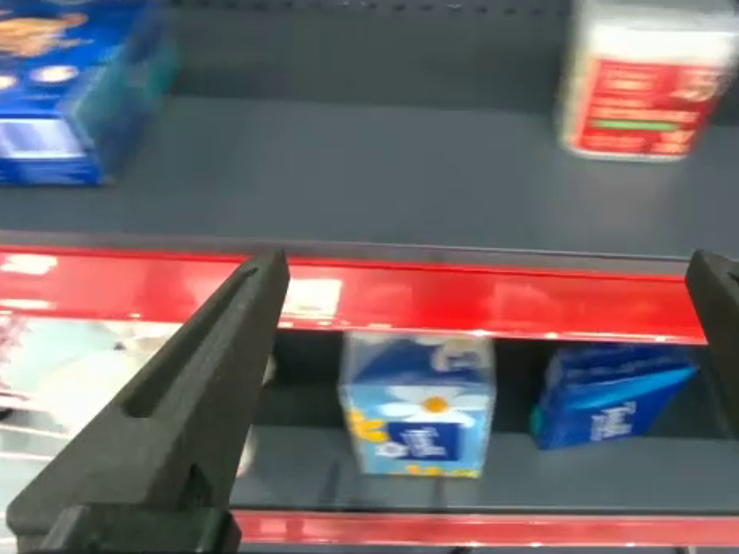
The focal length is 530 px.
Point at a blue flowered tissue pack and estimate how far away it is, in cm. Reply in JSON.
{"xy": [417, 378], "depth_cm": 46.7}
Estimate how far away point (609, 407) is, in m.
0.563
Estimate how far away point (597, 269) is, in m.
0.276
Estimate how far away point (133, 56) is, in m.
0.322
